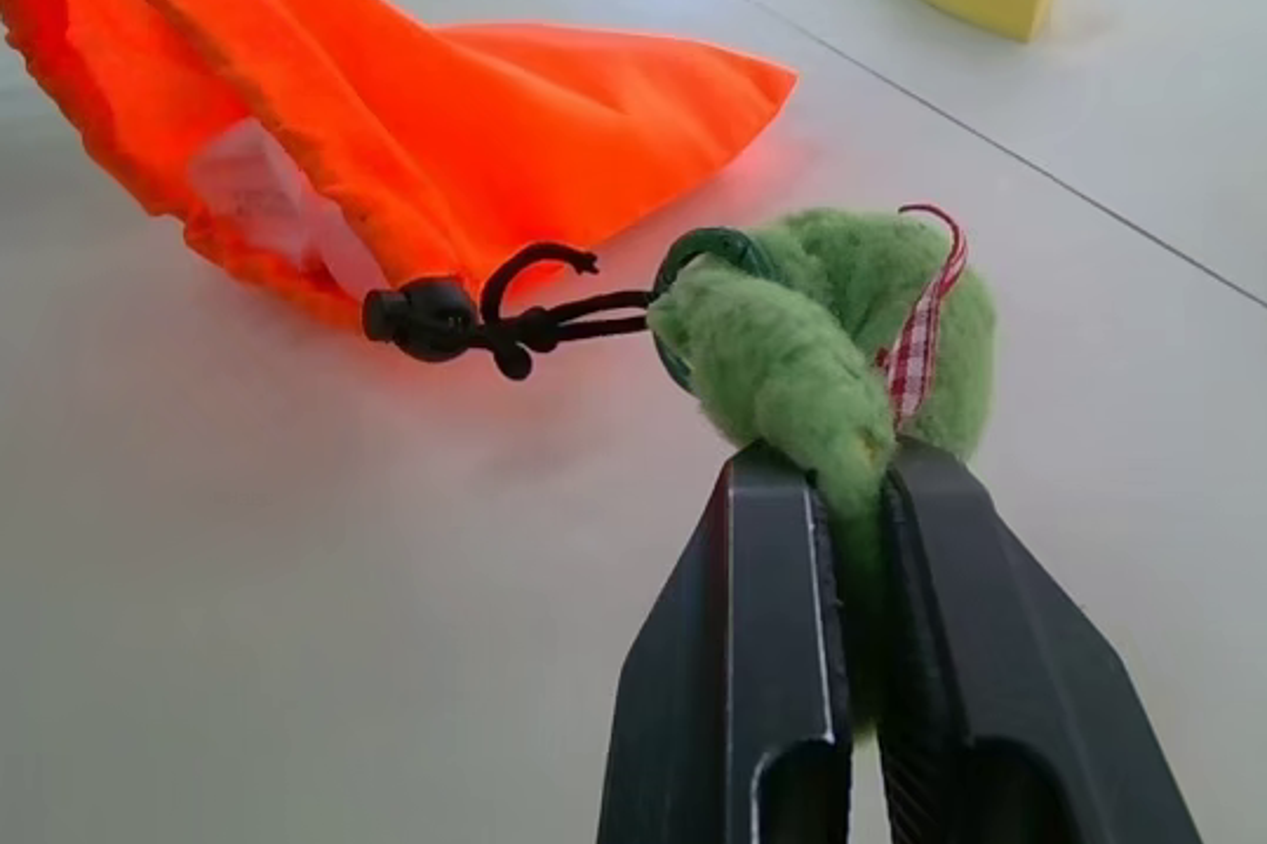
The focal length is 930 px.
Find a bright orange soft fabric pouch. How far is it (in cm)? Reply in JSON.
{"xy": [184, 27], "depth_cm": 18.8}
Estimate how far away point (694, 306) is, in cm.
10.4
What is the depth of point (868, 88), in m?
0.37
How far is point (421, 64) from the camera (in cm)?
22.4
